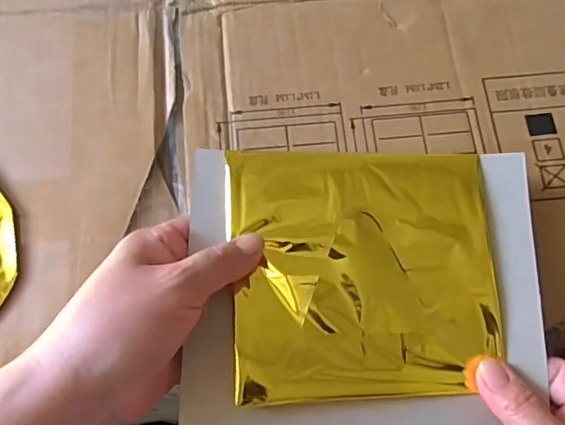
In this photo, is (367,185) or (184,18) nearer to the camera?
(367,185)

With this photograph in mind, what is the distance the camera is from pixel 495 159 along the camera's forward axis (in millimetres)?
297

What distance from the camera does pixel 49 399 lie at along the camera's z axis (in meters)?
0.204

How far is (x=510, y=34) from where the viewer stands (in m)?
0.360

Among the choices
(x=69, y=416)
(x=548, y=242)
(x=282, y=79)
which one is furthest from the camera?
(x=282, y=79)

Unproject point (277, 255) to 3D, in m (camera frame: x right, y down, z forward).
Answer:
(-0.003, 0.024, 0.276)

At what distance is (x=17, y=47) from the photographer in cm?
35.8

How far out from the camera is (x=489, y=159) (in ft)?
0.977

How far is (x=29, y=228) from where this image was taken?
1.017ft

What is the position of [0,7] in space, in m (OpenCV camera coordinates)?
(-0.202, -0.146, 0.370)

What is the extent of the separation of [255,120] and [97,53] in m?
0.121

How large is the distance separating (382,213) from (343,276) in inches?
1.67

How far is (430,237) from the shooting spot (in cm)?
28.5

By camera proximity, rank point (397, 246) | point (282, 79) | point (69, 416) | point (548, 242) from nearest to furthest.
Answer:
1. point (69, 416)
2. point (397, 246)
3. point (548, 242)
4. point (282, 79)

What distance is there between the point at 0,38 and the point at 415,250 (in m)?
0.316

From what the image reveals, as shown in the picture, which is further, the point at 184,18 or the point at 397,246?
the point at 184,18

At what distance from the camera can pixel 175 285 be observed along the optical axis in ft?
0.751

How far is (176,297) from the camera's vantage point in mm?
227

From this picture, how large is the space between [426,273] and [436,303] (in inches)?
0.66

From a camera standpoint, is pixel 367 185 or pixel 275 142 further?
pixel 275 142

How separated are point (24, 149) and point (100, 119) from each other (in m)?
0.050

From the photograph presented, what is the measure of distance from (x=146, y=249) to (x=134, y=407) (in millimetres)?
73

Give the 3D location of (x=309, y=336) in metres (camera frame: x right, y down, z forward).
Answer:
(0.014, 0.063, 0.258)
